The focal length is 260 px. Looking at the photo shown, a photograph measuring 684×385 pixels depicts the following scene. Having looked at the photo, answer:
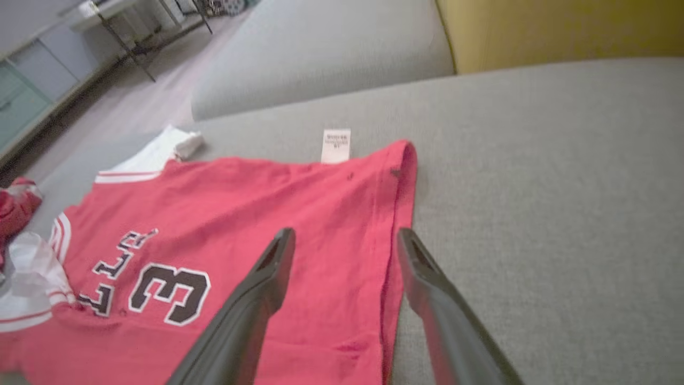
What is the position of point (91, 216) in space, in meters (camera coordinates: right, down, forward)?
(-0.310, 0.002, 0.314)

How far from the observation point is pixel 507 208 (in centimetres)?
18.7

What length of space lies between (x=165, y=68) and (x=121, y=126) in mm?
693

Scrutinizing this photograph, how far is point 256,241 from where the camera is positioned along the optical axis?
0.713ft

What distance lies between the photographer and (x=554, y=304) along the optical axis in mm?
148

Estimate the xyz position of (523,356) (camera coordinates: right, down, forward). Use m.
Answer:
(0.097, 0.077, 0.139)

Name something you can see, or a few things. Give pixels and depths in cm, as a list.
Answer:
- small white label [337, 145]: 24.6 cm

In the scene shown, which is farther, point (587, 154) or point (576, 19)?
point (576, 19)

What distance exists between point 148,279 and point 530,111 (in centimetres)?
37.9

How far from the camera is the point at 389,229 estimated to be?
19.2cm

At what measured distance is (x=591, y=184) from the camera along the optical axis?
18.2 centimetres

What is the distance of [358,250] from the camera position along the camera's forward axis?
19.1 cm

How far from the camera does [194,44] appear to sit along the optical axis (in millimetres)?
2048

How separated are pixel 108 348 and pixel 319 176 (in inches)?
8.52

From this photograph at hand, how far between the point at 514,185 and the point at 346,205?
4.99 inches

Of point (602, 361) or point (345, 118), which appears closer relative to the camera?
point (602, 361)

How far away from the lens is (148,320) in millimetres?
204

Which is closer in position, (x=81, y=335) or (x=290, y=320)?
(x=290, y=320)
